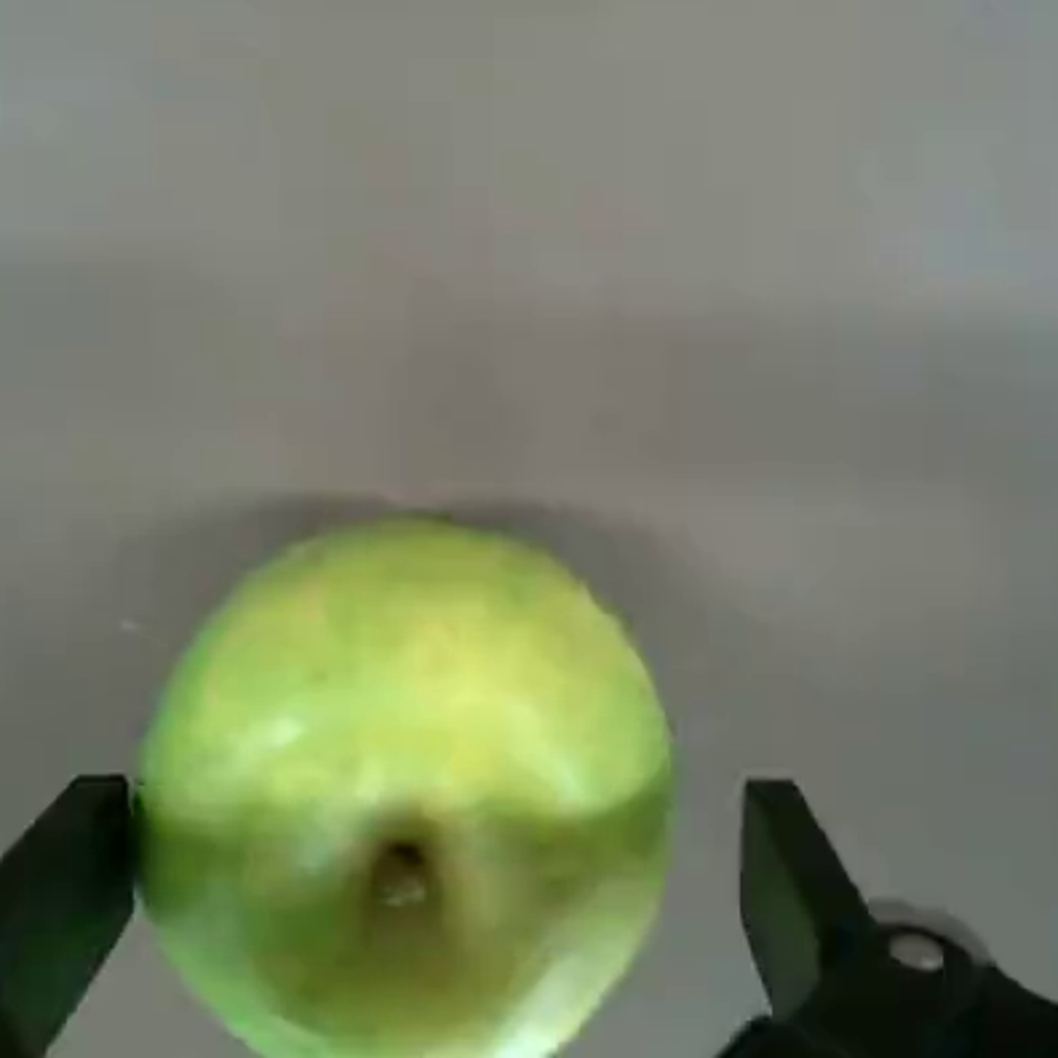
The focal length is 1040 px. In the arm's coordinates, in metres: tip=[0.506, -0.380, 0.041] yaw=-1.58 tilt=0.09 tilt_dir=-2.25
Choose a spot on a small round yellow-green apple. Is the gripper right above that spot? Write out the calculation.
Small round yellow-green apple: pixel (407, 765)
Where the gripper would land: (444, 794)
Error right in the image ~ -0.004 m
Error up in the image ~ 0.017 m
Image right, in the arm's axes = (cos(yaw), sin(yaw)) = (cos(-1.58), sin(-1.58)) = (-0.009, -1.000)
Image up, in the arm's axes = (-sin(yaw), cos(yaw)) = (1.000, -0.009)
Move = error right * image right + error up * image up = -0.004 * (-0.009, -1.000) + 0.017 * (1.000, -0.009) = (0.017, 0.004) m
Goal = tip + move = (0.506, -0.380) + (0.017, 0.004) = (0.523, -0.376) m
Distance to move = sqrt(0.017**2 + 0.004**2) = 0.017 m
Lined up (within 0.02 m)? 0.017 < 0.02, so yes
